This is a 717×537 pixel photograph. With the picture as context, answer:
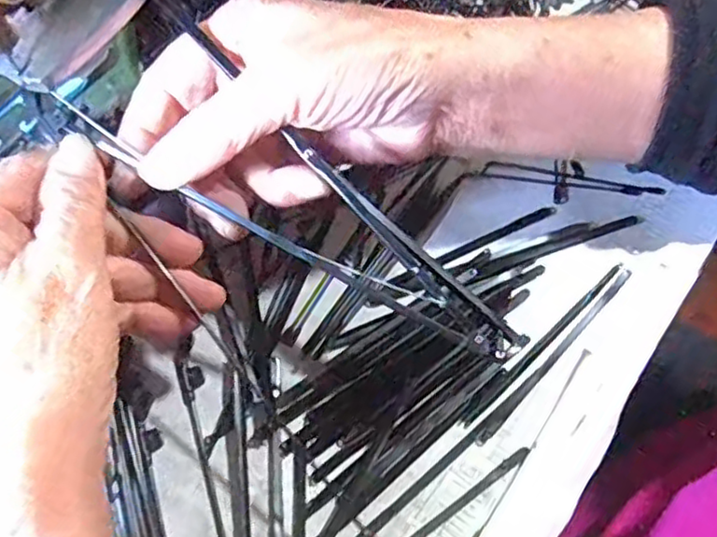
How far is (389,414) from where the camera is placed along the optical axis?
26.8cm

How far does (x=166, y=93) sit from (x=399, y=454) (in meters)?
0.159

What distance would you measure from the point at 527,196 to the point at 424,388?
0.102 meters

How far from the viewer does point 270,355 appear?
0.274m

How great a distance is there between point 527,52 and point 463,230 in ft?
0.294

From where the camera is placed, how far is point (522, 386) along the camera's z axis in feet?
0.892

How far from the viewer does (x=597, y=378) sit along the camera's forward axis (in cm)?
27.3

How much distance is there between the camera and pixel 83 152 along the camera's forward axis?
0.227 meters

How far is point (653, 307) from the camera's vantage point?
0.941 ft

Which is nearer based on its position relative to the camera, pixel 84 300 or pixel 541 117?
pixel 84 300

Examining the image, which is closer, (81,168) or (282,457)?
(81,168)

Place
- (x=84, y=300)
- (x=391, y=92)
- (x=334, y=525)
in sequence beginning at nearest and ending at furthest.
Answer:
(x=84, y=300) < (x=391, y=92) < (x=334, y=525)

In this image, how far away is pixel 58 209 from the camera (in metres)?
0.207

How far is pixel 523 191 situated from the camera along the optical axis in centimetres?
30.7

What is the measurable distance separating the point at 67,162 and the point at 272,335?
0.101m

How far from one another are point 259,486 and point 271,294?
0.076 metres

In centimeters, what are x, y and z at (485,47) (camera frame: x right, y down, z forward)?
(4.4, -7.6, 23.1)

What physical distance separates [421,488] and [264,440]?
6.3cm

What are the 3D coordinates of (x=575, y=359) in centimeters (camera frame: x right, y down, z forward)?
(9.1, 3.8, 27.7)

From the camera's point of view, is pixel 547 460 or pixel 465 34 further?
pixel 547 460

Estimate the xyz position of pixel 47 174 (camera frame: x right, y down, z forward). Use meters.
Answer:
(-0.099, -0.030, 0.219)

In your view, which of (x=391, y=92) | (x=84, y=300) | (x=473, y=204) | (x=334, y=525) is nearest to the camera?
(x=84, y=300)

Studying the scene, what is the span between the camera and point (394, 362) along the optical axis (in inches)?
10.85
